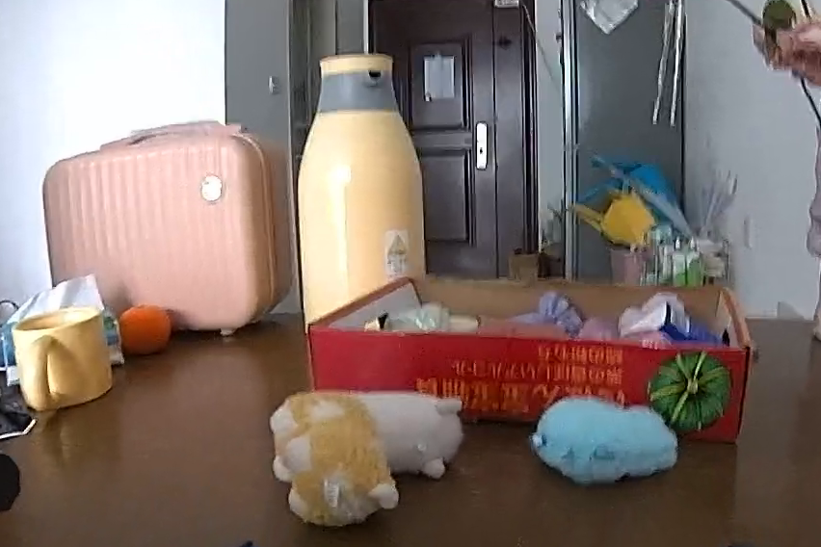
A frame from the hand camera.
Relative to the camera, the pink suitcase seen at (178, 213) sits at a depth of 76.2 cm.
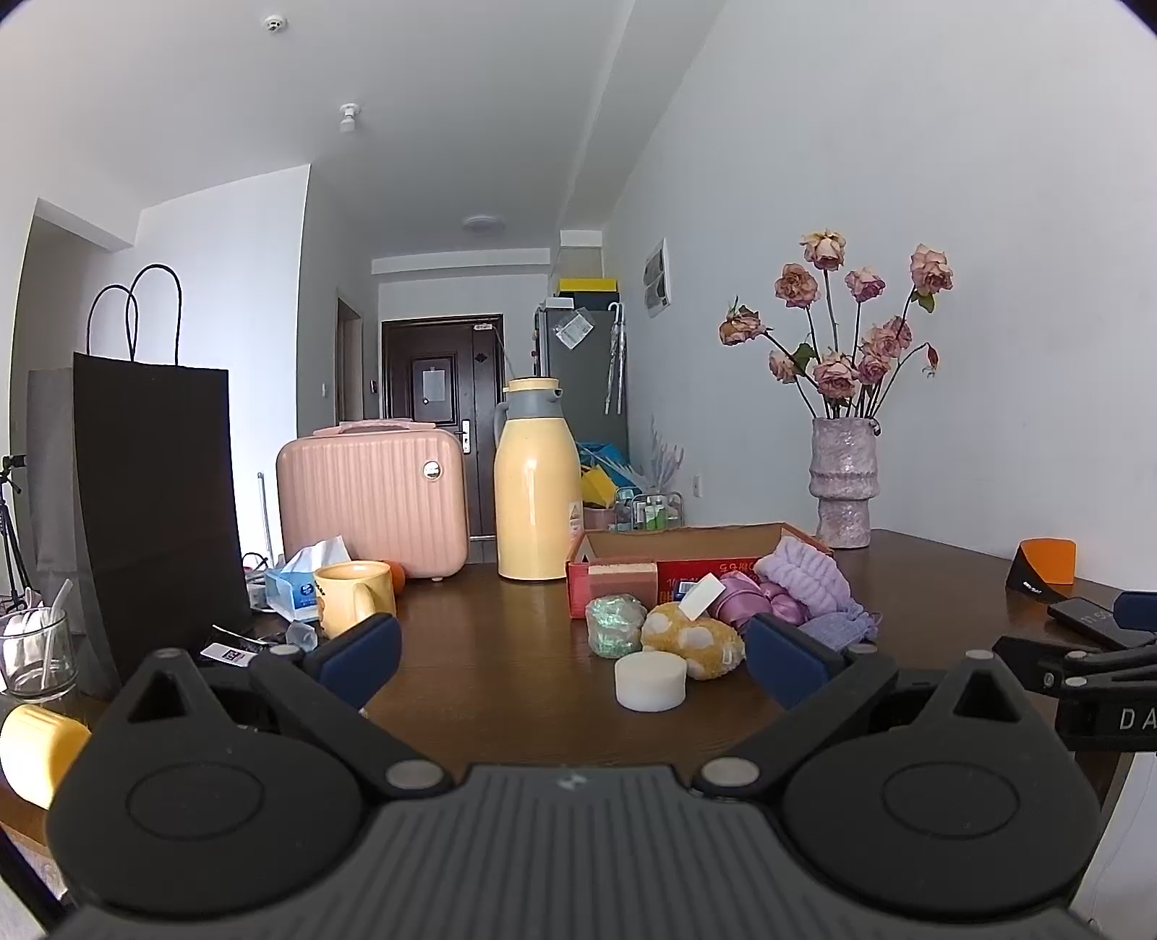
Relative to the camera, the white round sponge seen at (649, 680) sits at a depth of 40.7 cm.
